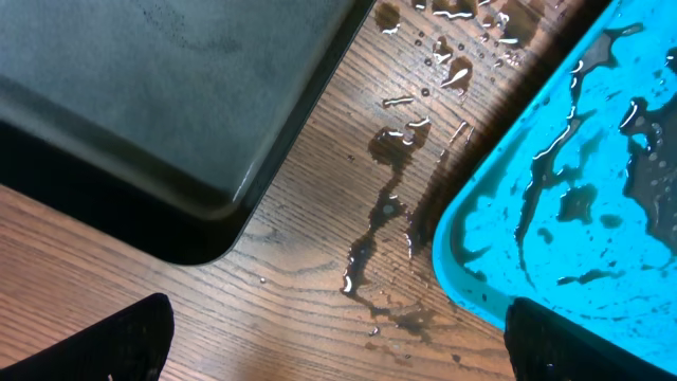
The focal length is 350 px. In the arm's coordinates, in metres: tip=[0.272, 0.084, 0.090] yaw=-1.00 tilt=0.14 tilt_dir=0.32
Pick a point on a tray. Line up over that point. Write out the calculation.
Tray: pixel (161, 90)
Going straight down, the gripper lands at: (332, 196)
Offset right in the picture ≈ -0.080 m
Offset up in the picture ≈ 0.055 m
Picture right, in the arm's axes = (cos(yaw), sin(yaw)) = (cos(-1.00), sin(-1.00)) = (0.540, -0.841)
Picture up, in the arm's axes = (-sin(yaw), cos(yaw)) = (0.841, 0.540)
Move = offset right · picture right + offset up · picture up = -0.080 · (0.540, -0.841) + 0.055 · (0.841, 0.540) = (0.003, 0.097) m
Target = tip + move = (0.272, 0.084) + (0.003, 0.097) = (0.275, 0.181) m
Length of the move = √(0.003² + 0.097²) = 0.097 m
Lined up already (within 0.02 m)? 0.097 ≥ 0.02, so no
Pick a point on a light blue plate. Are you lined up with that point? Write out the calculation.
Light blue plate: pixel (624, 308)
Going straight down, the gripper lands at: (332, 196)
Offset right in the picture ≈ 0.186 m
Offset up in the picture ≈ -0.077 m
Picture right, in the arm's axes = (cos(yaw), sin(yaw)) = (cos(-1.00), sin(-1.00)) = (0.540, -0.841)
Picture up, in the arm's axes = (-sin(yaw), cos(yaw)) = (0.841, 0.540)
Move = offset right · picture right + offset up · picture up = 0.186 · (0.540, -0.841) + (-0.077) · (0.841, 0.540) = (0.036, -0.198) m
Target = tip + move = (0.272, 0.084) + (0.036, -0.198) = (0.308, -0.114) m
Length of the move = √(0.036² + (-0.198)²) = 0.201 m
Lined up (within 0.02 m)? 0.201 ≥ 0.02, so no
